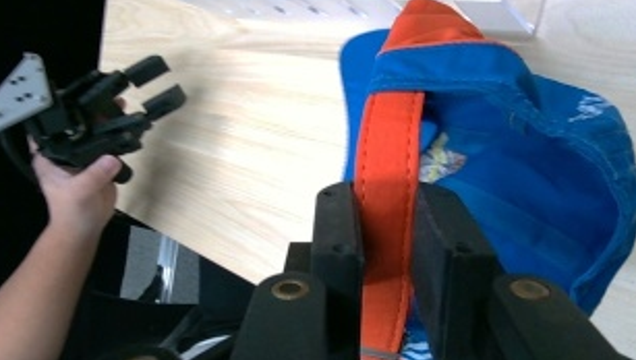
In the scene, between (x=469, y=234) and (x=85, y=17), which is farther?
(x=85, y=17)

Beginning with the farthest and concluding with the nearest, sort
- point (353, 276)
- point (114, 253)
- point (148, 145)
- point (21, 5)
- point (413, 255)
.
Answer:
point (114, 253) → point (21, 5) → point (148, 145) → point (413, 255) → point (353, 276)

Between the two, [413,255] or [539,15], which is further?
[539,15]

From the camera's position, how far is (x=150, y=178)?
555 mm

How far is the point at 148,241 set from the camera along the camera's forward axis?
1640mm

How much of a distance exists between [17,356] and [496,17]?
55.6 cm

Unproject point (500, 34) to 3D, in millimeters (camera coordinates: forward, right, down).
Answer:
(287, 119, -95)

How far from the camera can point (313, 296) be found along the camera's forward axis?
71mm

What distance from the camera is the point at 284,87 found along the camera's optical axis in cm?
41.3

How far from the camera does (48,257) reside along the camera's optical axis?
489 millimetres

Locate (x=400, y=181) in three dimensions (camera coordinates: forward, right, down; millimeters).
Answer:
(114, 21, 0)

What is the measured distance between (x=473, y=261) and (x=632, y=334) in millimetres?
237

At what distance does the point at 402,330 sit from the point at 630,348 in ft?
0.673

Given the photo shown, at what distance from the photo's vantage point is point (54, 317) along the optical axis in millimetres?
505

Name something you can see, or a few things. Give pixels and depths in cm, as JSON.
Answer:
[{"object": "thin orange strap", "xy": [386, 199], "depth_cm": 11.3}]

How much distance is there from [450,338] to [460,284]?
11 mm

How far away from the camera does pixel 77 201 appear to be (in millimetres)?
443

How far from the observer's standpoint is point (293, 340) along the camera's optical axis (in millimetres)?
61
